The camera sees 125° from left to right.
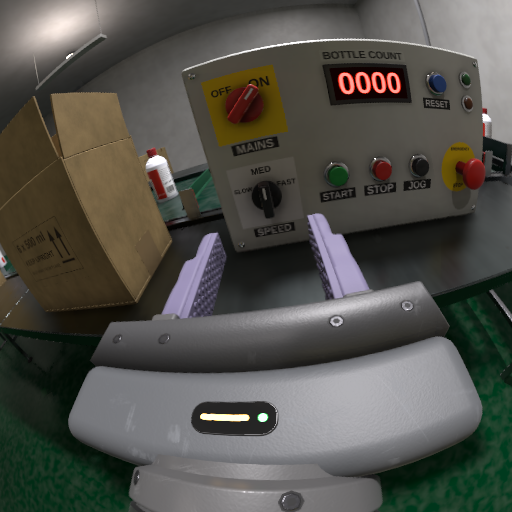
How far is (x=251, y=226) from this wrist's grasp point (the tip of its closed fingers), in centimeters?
13.5

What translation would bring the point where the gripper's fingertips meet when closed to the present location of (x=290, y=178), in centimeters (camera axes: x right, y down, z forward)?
(3.2, -7.3, 9.6)

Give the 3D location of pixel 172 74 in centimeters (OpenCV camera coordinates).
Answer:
(-156.9, -341.1, 331.2)

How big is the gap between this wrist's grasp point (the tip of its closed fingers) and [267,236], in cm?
14.0

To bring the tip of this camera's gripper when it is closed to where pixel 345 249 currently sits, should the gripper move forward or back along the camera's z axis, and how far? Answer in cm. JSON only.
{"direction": "back", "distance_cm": 4.9}

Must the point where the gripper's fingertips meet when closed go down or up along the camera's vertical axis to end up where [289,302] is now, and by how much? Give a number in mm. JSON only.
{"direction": "down", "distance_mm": 57}

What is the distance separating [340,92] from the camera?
18.9 centimetres

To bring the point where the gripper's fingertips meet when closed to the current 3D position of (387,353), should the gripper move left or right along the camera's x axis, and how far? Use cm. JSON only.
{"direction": "right", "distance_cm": 2.5}

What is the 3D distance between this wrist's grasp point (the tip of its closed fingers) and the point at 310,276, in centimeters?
11.0

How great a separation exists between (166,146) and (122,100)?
1483 millimetres

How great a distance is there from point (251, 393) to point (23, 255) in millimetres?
404

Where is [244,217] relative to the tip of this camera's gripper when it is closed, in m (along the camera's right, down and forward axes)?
(-0.019, -0.033, 0.126)

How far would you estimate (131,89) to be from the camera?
3.416m

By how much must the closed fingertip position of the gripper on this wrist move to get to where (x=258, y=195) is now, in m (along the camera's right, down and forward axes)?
(-0.003, -0.054, 0.100)

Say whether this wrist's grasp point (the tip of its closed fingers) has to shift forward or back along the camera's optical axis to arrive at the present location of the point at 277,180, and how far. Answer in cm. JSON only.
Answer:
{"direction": "forward", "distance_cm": 9.8}

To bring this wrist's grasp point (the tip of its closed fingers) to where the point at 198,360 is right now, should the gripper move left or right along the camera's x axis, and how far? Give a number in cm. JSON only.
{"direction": "left", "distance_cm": 2.1}

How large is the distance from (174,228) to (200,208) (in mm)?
114

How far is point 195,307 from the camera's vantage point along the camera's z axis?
0.099 m

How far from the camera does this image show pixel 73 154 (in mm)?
184

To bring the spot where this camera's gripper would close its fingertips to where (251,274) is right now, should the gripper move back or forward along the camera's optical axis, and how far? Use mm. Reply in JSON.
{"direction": "forward", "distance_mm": 118}
